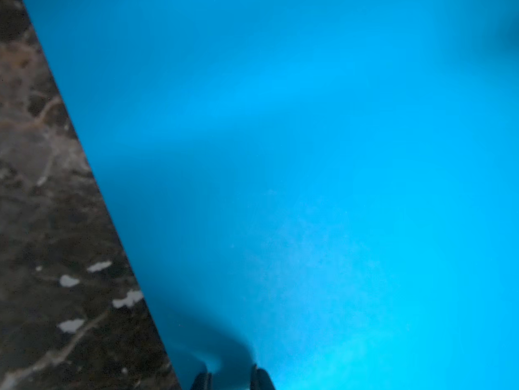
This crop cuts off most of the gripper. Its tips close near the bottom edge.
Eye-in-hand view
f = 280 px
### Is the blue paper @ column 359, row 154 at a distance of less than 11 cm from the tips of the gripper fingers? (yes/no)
yes

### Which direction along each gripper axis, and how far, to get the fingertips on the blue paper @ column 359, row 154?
right: 3.8 cm, up: 6.9 cm and forward: 1.8 cm

